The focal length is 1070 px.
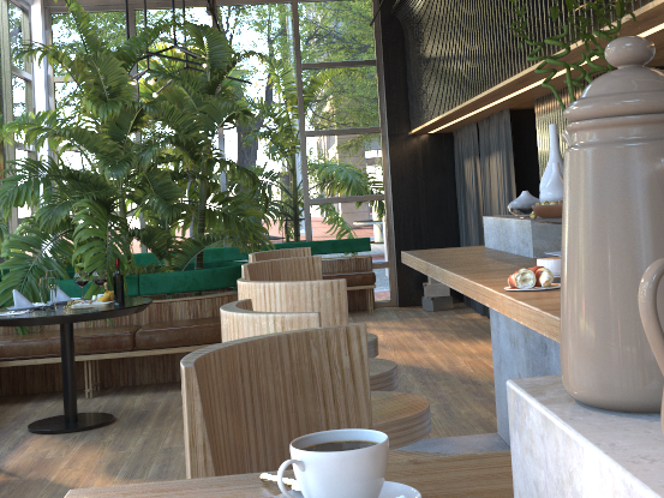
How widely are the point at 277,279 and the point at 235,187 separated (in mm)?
8687

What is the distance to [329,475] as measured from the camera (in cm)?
94

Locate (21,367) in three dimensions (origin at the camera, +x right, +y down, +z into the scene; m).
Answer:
(-2.36, 0.89, 8.38)

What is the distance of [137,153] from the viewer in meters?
8.49

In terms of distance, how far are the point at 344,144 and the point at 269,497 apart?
38.6ft

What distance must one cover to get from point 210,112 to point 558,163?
16.6 feet

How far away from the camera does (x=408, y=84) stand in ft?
41.1

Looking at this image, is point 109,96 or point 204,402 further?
point 109,96

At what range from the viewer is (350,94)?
12745 mm

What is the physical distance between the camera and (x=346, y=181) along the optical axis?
1279 cm

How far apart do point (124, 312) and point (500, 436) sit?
2630 millimetres

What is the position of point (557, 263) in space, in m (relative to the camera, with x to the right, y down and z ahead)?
(0.67, 0.04, 3.14)

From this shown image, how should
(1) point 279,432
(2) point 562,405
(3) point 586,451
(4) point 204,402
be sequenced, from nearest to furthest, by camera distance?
(3) point 586,451 < (2) point 562,405 < (4) point 204,402 < (1) point 279,432

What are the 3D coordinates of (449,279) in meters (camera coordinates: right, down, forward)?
(0.42, 0.11, 3.82)

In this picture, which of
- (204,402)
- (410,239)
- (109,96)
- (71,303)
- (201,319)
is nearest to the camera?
(204,402)

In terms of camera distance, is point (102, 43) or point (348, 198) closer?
point (102, 43)

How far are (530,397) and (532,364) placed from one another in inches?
148

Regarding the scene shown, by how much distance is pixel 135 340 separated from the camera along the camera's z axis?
312 inches

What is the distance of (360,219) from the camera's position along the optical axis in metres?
12.8

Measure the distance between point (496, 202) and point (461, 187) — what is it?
2.03 metres

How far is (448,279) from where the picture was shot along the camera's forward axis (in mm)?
3849

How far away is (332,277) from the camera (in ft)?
39.9

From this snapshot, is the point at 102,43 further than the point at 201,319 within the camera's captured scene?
Yes
